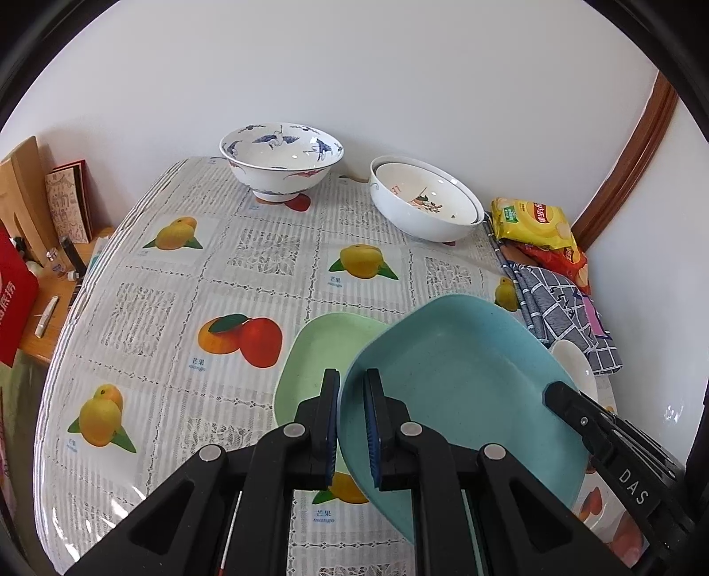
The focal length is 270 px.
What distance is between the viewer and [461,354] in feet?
0.507

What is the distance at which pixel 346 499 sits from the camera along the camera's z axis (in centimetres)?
18.5

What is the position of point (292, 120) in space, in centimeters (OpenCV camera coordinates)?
(-10.0, -32.4, 38.2)

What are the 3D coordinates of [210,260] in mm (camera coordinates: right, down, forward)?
(-161, -55, 282)

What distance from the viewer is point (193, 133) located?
1.206 feet

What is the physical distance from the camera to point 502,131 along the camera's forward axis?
0.385 metres

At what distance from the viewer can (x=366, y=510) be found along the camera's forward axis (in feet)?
0.597

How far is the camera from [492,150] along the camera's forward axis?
42.1cm

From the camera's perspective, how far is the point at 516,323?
15.2 cm

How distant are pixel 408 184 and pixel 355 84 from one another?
8.07 inches

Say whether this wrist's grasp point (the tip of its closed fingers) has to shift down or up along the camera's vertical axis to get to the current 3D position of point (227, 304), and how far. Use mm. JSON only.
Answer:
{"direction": "up", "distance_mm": 39}

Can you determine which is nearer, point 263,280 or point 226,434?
point 226,434

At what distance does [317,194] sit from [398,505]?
0.415 m

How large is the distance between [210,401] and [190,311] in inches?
3.75

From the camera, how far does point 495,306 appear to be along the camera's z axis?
155 mm

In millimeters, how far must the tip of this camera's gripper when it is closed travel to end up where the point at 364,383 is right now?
22

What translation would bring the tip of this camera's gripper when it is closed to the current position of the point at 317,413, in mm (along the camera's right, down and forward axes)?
(-11, 1, -43)

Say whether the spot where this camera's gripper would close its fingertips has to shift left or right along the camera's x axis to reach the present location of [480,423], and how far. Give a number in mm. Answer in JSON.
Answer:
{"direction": "right", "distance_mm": 75}

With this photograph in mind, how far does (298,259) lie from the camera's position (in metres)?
0.314

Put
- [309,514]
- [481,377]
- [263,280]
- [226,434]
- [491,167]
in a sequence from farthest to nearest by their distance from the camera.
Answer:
[491,167] → [263,280] → [226,434] → [309,514] → [481,377]

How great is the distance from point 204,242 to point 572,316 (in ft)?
1.920

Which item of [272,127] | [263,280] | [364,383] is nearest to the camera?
[364,383]

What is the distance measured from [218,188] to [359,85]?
0.936 ft

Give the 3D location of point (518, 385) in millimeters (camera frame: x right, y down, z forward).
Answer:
(111, 51, 150)

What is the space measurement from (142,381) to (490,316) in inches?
11.32

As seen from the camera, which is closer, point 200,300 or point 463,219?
point 200,300

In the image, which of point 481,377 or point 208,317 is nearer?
point 481,377
